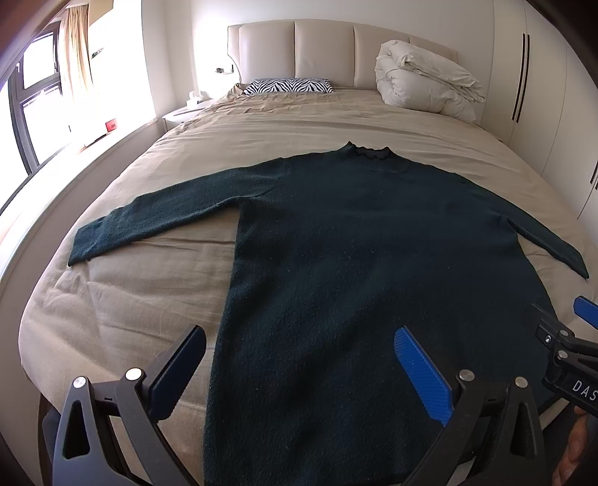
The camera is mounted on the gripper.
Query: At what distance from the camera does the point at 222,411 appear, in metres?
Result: 0.132
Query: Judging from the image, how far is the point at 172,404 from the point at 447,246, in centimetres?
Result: 29.1
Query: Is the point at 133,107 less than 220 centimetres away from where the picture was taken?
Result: Yes.
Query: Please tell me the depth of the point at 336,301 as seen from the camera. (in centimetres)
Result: 19.4
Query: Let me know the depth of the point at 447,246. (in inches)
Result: 9.1
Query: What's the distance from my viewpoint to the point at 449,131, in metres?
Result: 0.697
